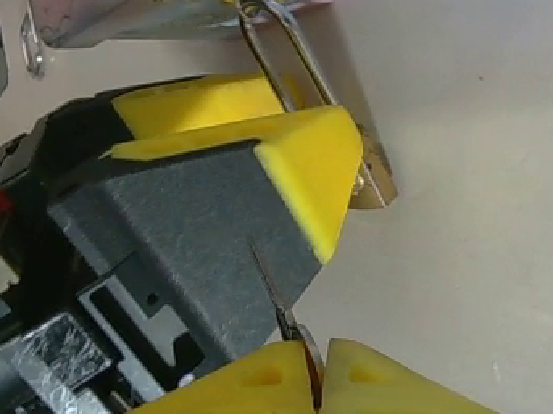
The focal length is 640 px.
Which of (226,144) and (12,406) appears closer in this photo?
(226,144)

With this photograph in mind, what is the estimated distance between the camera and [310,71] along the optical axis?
0.581 feet

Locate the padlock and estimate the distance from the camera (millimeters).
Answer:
(373, 181), 190 millimeters

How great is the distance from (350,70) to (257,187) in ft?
0.267

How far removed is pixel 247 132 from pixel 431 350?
97mm

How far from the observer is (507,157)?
0.165 meters

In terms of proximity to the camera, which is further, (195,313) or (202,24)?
(202,24)

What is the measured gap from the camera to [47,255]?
165mm

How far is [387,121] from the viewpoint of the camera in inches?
7.78

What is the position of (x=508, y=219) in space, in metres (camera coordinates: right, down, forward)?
(0.063, 0.003, 0.168)

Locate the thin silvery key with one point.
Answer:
[279,303]

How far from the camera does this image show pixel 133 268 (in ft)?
0.470

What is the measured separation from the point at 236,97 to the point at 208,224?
0.271 ft

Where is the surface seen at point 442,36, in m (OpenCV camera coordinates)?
(0.047, -0.049, 0.175)

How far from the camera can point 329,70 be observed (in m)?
0.215

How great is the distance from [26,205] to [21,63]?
378mm

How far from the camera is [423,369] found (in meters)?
0.204

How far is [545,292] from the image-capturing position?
0.537 feet

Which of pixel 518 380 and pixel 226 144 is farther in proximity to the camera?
pixel 518 380
